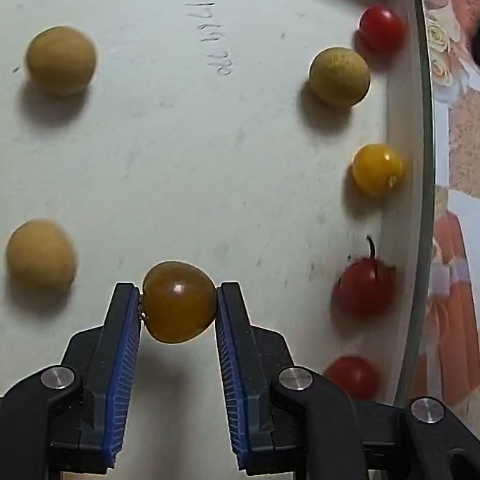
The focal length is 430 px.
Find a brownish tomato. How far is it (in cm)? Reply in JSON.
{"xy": [177, 302], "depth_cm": 11.2}
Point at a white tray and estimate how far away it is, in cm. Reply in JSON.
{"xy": [416, 125], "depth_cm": 16.2}
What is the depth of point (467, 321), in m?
0.169
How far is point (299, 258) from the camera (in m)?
0.165
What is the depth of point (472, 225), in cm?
18.1
